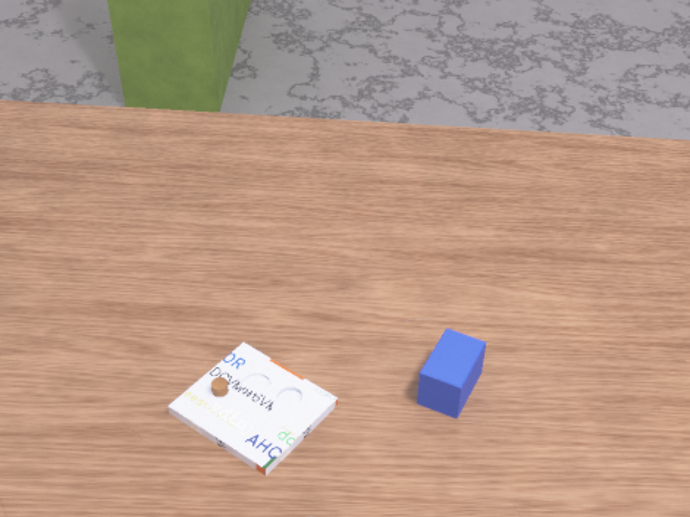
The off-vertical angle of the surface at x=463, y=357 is 90 degrees.
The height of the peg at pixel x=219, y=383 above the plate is 1.0 centimetres.
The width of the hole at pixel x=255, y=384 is 2.5 centimetres.
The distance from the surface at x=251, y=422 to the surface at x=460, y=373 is 17.4 centimetres.
